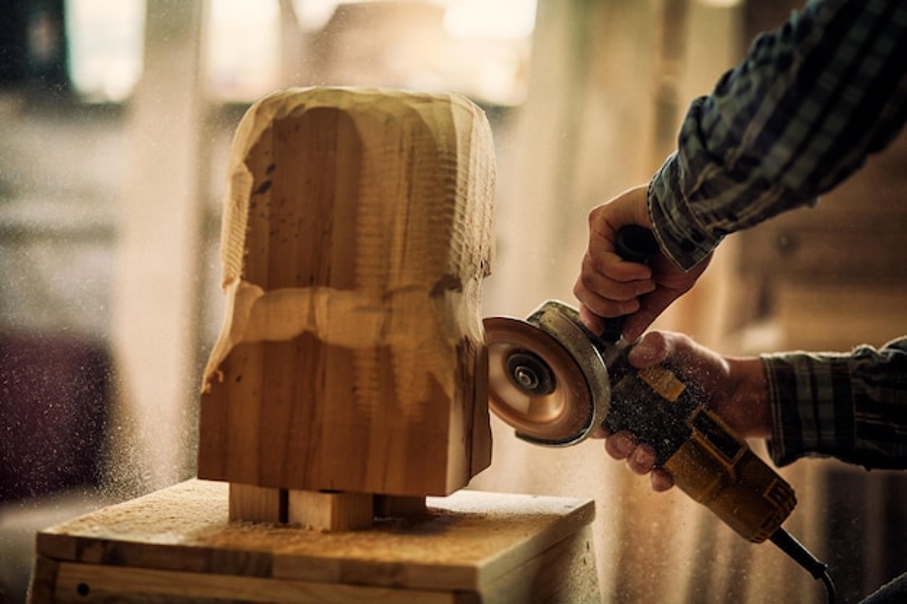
- camera-to-grinder cutting disc seen at x=545, y=377 distance: 4.8 ft
- 3D dist point x=60, y=255 to the grinder cutting disc seen at x=545, y=377: 2.3 ft
- farther from lens, the shirt cuff seen at x=677, y=219 or point x=67, y=470: point x=67, y=470
- range the carved wood sculpture seen at x=351, y=306 to the shirt cuff seen at x=677, y=219: 1.0 ft
- point x=384, y=233 vs point x=715, y=474 nearer camera: point x=384, y=233
- range to the carved wood sculpture seen at x=351, y=306: 4.2 ft
- measured depth of point x=60, y=255: 6.1 ft
- true distance point x=384, y=233 to point x=715, y=474: 1.4 ft
